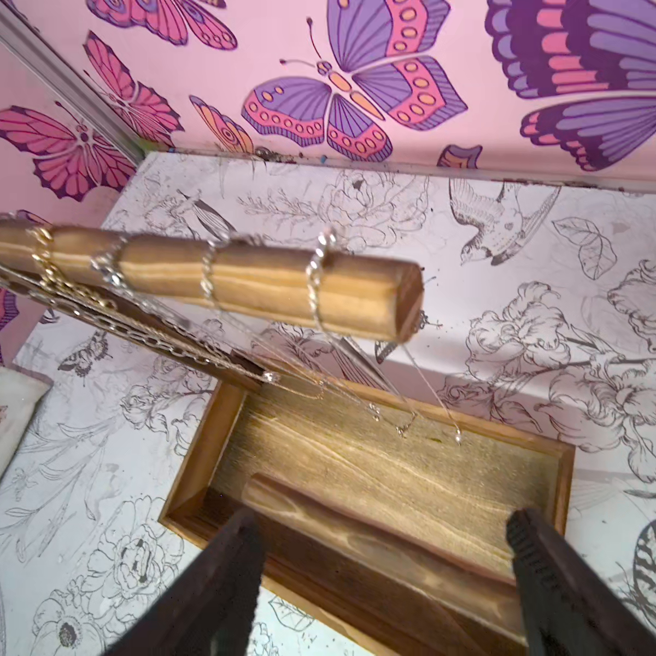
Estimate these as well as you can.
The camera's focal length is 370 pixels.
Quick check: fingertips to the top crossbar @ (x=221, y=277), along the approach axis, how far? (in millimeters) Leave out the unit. 22
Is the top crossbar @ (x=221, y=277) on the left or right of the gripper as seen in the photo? left
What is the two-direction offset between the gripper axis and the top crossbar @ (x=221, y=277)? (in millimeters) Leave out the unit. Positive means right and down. [-41, -56]
